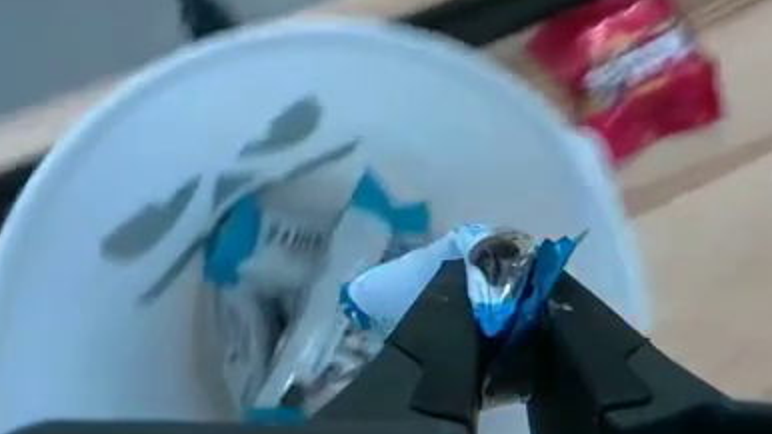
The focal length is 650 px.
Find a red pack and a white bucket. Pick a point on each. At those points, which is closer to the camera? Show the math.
Red pack: pixel (617, 49), depth ≈ 27.6 cm
White bucket: pixel (83, 351), depth ≈ 16.9 cm
Compare the depths: 16.9 < 27.6
Closer: white bucket
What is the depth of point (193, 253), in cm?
22.4
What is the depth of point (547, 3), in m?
0.282
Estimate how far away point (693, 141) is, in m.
0.289
